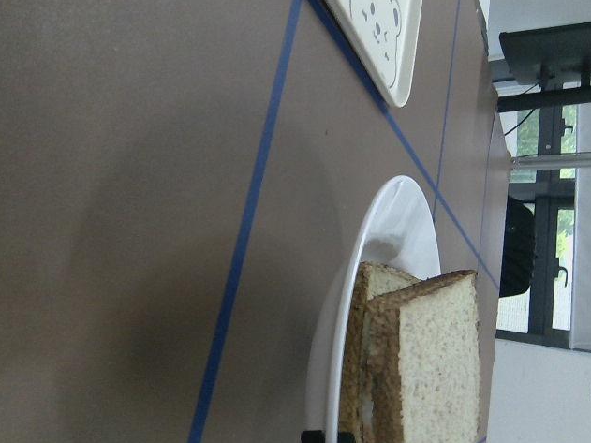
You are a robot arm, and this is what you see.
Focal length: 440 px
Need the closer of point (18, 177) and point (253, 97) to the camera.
point (18, 177)

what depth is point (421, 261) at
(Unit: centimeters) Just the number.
31.5

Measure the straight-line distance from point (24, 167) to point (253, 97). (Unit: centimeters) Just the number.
13.5

